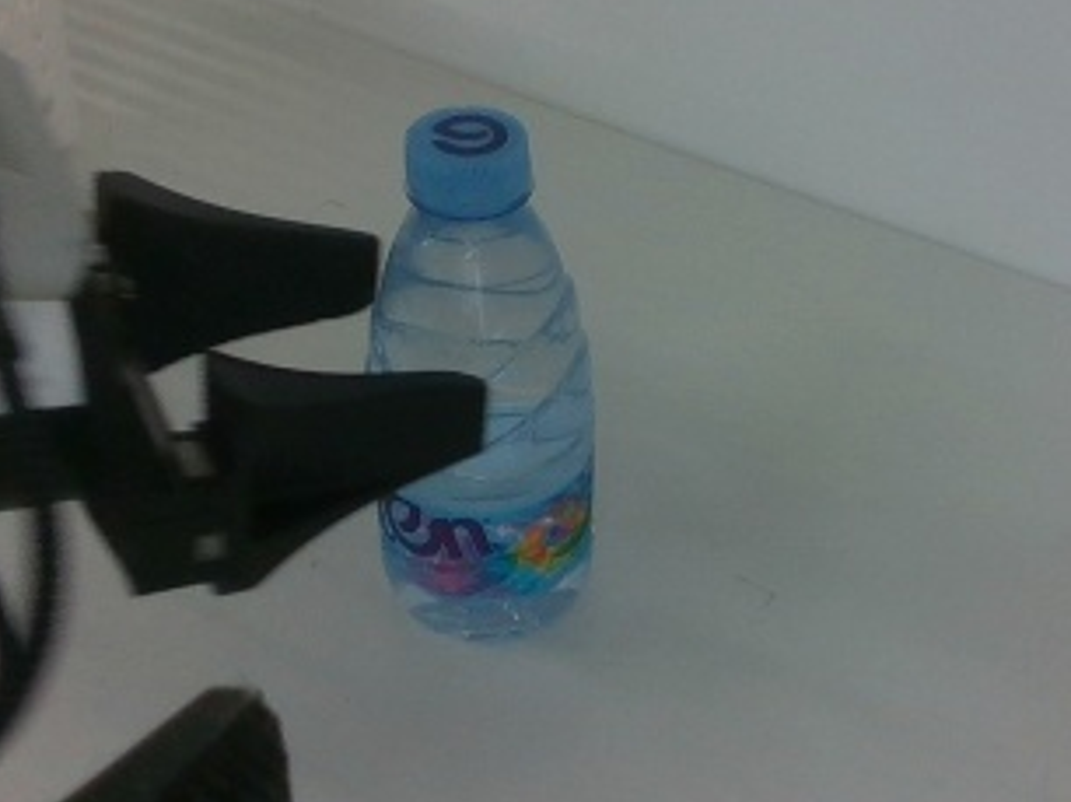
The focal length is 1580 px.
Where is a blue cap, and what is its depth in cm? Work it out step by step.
Pixel: (463, 141)
Edge pixels: (407, 162), (530, 162)
Size in pixels = 530 − 407 = 123 px
Physical size ≈ 2.9 cm
Depth = focal length × physical size / size in pixels = 1580 × 2.9 / 123 = 37.3 cm
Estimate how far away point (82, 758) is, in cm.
45.3
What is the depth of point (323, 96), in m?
0.729
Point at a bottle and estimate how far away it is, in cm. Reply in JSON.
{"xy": [488, 527], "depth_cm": 44.1}
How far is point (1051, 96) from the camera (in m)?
0.595
